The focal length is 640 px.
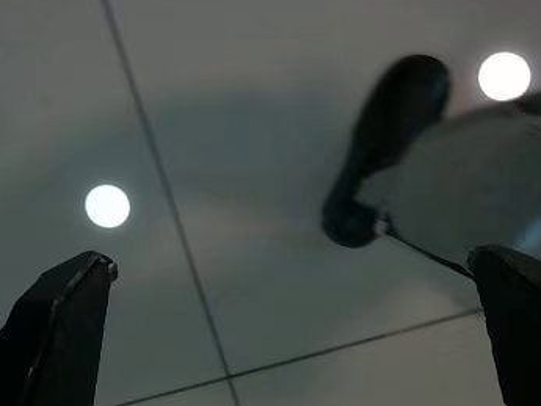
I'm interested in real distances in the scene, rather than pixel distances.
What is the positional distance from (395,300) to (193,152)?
9.53 inches

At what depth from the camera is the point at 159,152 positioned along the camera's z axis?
1.953 ft

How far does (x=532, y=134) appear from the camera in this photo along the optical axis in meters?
0.248

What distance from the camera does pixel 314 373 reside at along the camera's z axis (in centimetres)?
65.1

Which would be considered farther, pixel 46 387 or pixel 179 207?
pixel 179 207

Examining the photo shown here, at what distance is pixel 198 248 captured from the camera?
617mm

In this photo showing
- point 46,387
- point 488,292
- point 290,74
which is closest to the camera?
point 46,387

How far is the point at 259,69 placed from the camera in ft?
1.911

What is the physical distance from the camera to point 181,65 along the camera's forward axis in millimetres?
578

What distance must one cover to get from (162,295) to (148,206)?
0.091m

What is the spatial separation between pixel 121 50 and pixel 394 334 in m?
0.377

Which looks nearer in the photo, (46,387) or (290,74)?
(46,387)

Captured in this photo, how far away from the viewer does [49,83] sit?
1.907 ft

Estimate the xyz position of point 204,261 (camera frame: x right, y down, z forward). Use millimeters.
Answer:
(-64, 56, 620)

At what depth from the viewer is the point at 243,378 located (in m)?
0.653

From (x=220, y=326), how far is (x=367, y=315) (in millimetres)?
145

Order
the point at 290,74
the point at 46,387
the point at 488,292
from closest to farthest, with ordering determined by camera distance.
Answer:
1. the point at 46,387
2. the point at 488,292
3. the point at 290,74

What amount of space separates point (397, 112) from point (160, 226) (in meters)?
0.244

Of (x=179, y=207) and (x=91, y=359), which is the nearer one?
(x=91, y=359)

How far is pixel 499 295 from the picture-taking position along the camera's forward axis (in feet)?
0.340

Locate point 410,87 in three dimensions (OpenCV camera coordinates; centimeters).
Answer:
(12.3, -10.3, 57.5)

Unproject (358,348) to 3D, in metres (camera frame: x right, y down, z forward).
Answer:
(0.086, 0.144, 0.644)
